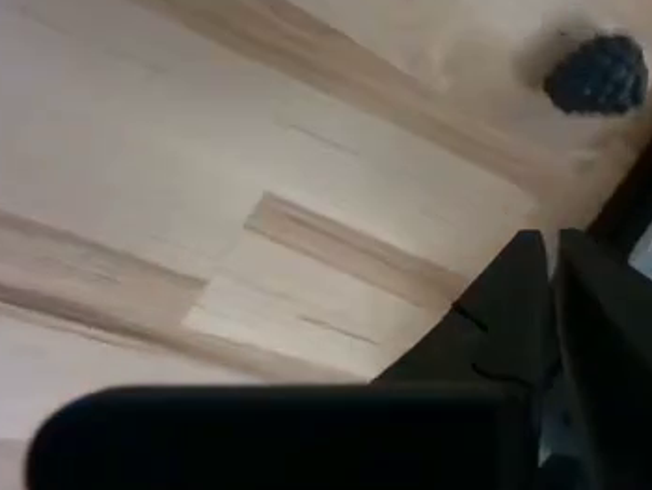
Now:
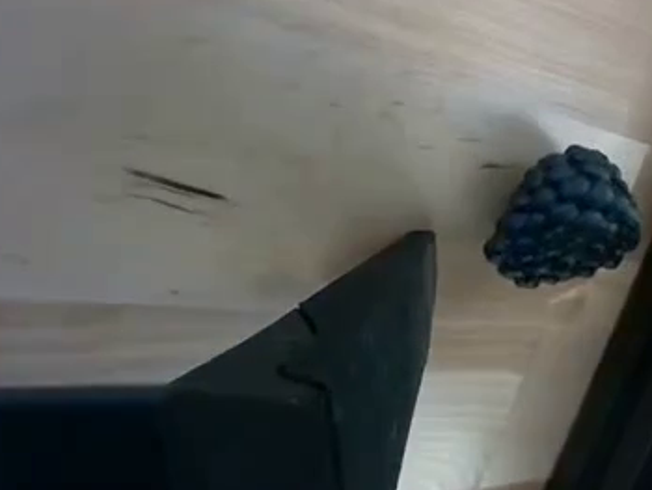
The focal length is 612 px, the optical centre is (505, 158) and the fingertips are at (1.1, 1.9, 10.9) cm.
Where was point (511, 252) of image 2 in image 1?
[562, 85]
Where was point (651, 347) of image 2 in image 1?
[642, 193]
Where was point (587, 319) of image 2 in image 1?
[596, 175]
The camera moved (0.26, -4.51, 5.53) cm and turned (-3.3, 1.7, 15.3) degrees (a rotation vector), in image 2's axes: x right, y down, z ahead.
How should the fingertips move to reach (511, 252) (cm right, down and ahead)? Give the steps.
Match in image 1: (562, 85)
Lens distortion: small
Without the rotation = (562, 85) rotated by (3.3, -1.7, -15.3) degrees = (518, 39)
Shift in y = 39 - 252 = -213 px
Pixels from centre = 39 - 158 = -119 px
Depth = (focal length × move down - pixels from centre × move ahead) / shift = (612 × (-4.51) - (-119) × 5.53) / (-213) = (-2760.12 - (-658.07)) / (-213) = -2102.05 / (-213) = 9.9 cm
Right of the camera = (x - centre x) × depth / focal length = (511 - 505) × 9.9 / 612 = 0.1 cm
Down from the camera = (y - centre y) × depth / focal length = (252 - 158) × 9.9 / 612 = 1.5 cm
Offset = (right, down, depth) - fingertips = (0.1, 1.5, 9.9) - (1.1, 1.9, 10.9) = (-1.0, -0.4, -1.0) cm
Would closing now pinch that exact spot? yes
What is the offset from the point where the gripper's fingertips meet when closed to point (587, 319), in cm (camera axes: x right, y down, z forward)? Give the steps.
Match in image 1: (596, 175)
Lens distortion: small
Without the rotation = (596, 175) rotated by (3.3, -1.7, -15.3) degrees = (574, 118)
Shift in y = 118 - 319 = -201 px
Pixels from centre = 118 - 158 = -40 px
Depth = (focal length × move down - pixels from centre × move ahead) / shift = (612 × (-4.51) - (-40) × 5.53) / (-201) = (-2760.12 - (-221.2)) / (-201) = -2538.92 / (-201) = 12.6 cm
Right of the camera = (x - centre x) × depth / focal length = (587 - 505) × 12.6 / 612 = 1.7 cm
Down from the camera = (y - centre y) × depth / focal length = (319 - 158) × 12.6 / 612 = 3.3 cm
Offset = (right, down, depth) - fingertips = (1.7, 3.3, 12.6) - (1.1, 1.9, 10.9) = (0.6, 1.4, 1.7) cm
Would closing now pinch that exact spot? no
